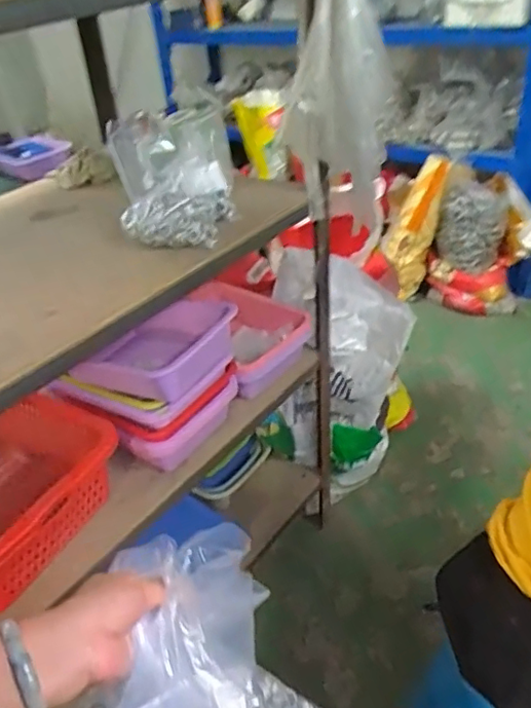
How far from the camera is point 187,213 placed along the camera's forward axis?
91.2cm

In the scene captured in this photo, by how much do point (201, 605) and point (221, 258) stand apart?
21.67 inches

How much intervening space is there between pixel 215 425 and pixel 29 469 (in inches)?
13.52

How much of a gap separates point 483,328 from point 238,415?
1.614 m

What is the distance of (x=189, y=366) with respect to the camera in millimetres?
915

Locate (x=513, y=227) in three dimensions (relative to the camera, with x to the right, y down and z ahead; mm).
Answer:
(984, -503, 2302)

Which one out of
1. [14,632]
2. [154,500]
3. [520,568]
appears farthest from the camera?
[154,500]

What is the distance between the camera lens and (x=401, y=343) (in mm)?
1248

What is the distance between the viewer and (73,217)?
1.061 metres

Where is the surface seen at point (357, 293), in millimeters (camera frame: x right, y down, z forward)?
(208, -137, 1305)

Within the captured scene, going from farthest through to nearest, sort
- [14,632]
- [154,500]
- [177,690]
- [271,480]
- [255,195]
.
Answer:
[271,480] → [255,195] → [154,500] → [177,690] → [14,632]

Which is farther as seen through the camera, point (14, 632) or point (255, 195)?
point (255, 195)

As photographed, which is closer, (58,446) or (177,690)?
(177,690)

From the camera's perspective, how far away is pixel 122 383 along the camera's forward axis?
0.940 metres

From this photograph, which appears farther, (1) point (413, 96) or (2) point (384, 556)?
(1) point (413, 96)

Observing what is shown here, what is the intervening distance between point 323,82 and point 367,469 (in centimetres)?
104.4

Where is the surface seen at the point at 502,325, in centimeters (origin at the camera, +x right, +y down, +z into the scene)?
(99.6, -12.2, 244.3)

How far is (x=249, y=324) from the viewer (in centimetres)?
128.9

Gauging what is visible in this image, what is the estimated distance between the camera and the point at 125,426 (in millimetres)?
978

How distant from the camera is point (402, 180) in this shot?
9.094 feet

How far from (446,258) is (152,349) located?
5.396 feet

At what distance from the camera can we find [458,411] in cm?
198.1

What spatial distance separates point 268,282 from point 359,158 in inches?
21.17
